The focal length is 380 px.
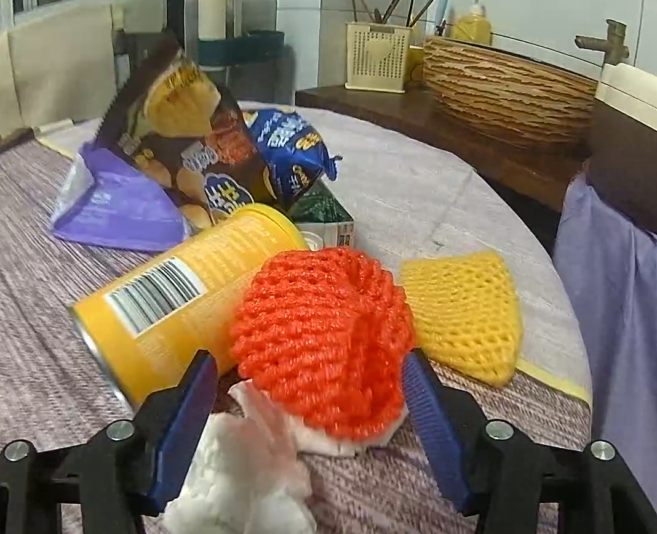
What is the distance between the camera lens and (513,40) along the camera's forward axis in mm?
740

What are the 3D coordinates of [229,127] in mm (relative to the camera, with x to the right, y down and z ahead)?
(-48, -68, 172)

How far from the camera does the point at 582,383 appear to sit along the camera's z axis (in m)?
0.19

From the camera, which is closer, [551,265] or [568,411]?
[568,411]

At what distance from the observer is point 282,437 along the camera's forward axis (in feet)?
0.46

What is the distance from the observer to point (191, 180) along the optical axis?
0.701 feet

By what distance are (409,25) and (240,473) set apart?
0.88 m

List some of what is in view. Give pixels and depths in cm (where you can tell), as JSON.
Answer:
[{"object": "blue snack bag", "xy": [290, 150], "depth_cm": 19.3}, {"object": "tissue", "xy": [247, 509], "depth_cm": 11.7}, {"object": "orange foam net", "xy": [322, 329]}, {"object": "woven basket", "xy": [506, 89], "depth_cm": 46.2}, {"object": "yellow foam net", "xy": [462, 310]}, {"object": "yellow can", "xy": [179, 293], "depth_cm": 14.5}]

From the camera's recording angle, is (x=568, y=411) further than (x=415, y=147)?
No

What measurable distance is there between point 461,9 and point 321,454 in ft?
3.47

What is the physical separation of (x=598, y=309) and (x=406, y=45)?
0.63 m

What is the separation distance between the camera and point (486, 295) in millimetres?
216

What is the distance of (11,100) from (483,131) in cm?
110.0

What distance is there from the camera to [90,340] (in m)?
0.12

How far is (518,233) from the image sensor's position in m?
0.32

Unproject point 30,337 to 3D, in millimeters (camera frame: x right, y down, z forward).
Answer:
(-192, 47, 186)

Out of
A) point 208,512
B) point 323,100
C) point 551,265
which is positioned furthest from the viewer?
point 323,100

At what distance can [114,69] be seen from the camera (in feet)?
2.74
